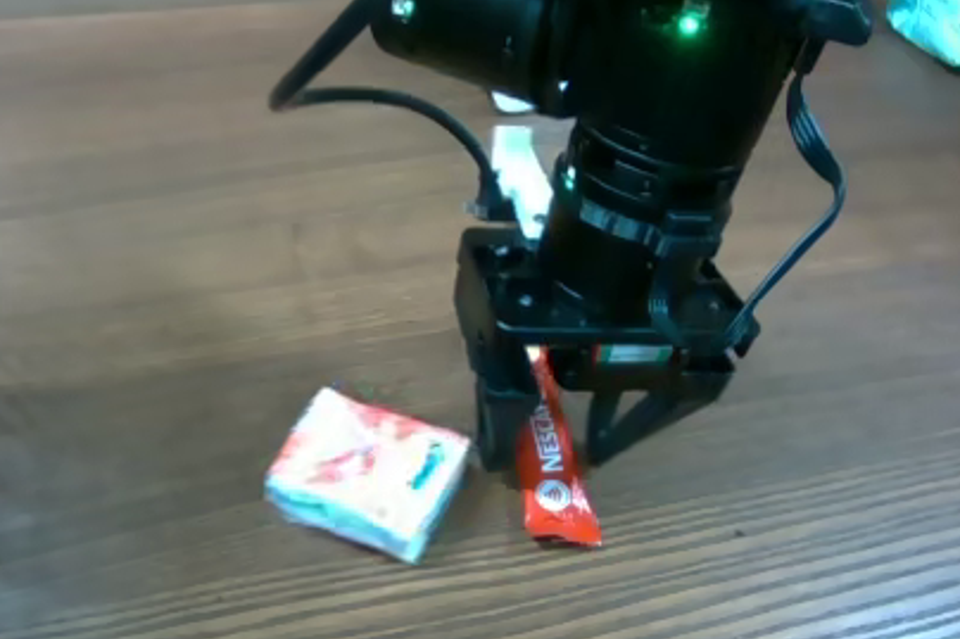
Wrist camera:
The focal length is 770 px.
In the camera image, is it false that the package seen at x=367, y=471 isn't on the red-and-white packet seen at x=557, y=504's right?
no

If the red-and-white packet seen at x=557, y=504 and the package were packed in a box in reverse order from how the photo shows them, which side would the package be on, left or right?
right

